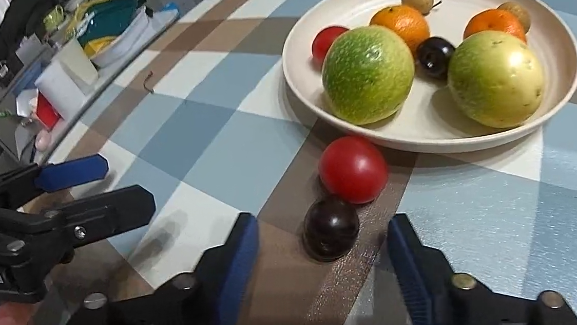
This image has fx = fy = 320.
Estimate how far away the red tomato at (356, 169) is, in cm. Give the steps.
Real size: about 3.2 cm
Opposite edges: (322, 153), (385, 184)
Apparent size = sqrt((385 - 322)^2 + (184 - 153)^2) = 70 px
Depth = focal length * real size / apparent size = 320 * 3.2 / 70 = 14.6 cm
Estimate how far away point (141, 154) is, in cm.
22.4
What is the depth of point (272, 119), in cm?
20.9
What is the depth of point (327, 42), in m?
0.20
